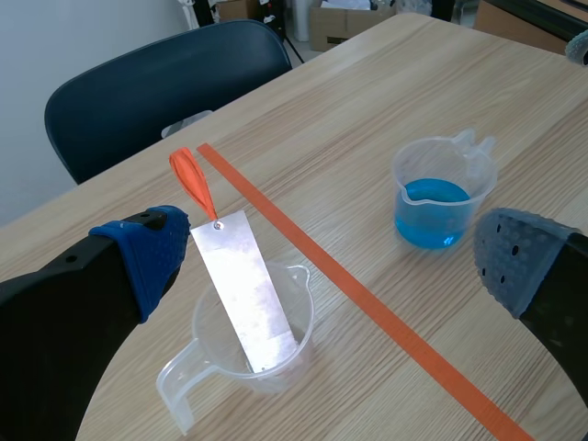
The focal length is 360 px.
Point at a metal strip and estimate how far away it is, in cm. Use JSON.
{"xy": [243, 288], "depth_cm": 29.4}
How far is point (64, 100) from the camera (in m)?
0.560
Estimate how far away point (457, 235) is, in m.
0.366
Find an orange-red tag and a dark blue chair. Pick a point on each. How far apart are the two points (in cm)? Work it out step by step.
Orange-red tag: at (189, 177), depth: about 26.3 cm
Dark blue chair: at (156, 87), depth: about 63.2 cm
Gap across the image: about 26.9 cm
Depth gap = 63.2 - 26.3 = 36.9 cm
Total distance = sqrt(gap across the image^2 + depth gap^2) = sqrt(26.9^2 + 36.9^2) = 45.7 cm
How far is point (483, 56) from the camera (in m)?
0.600
